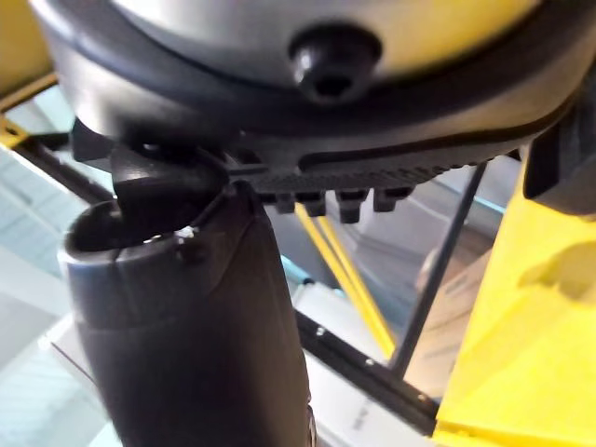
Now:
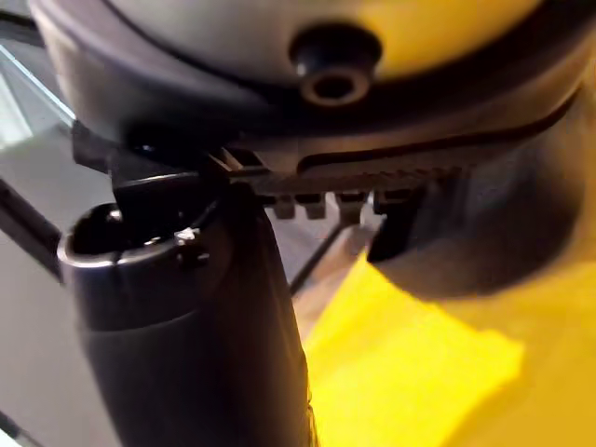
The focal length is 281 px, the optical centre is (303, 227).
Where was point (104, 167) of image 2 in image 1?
on the gripper
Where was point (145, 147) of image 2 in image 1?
on the gripper
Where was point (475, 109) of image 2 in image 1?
on the gripper
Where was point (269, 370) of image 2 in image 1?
on the gripper
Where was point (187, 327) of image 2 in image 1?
on the gripper
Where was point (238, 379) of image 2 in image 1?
on the gripper
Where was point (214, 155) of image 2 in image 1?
on the gripper
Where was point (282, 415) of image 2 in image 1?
on the gripper
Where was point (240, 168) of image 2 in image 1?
on the gripper
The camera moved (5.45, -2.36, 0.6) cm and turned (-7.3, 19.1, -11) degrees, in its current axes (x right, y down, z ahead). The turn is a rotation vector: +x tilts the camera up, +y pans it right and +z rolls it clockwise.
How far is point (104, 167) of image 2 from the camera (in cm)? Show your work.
Same point in image 1: it moves with the camera, so can't triangulate
Estimated depth ≈ 6.7 cm
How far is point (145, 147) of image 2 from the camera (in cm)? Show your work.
Same point in image 1: it moves with the camera, so can't triangulate
Estimated depth ≈ 6.1 cm
